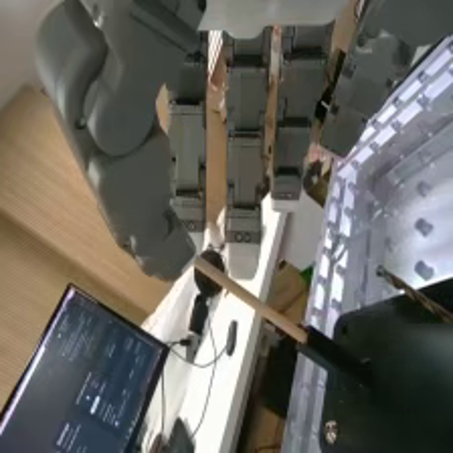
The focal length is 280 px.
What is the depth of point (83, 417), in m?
0.713
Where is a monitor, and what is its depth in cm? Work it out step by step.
Position in the image: (92, 379)
Endpoints: (29, 364), (140, 423)
Span in the image = sqrt((140 - 29)^2 + (423 - 364)^2) = 126 px
Real span: about 31.5 cm
Distance from the camera = focal length * real span / span in the image = 280 * 31.5 / 126 = 70.0 cm
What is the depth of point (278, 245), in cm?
62.2
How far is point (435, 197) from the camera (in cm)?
17.8
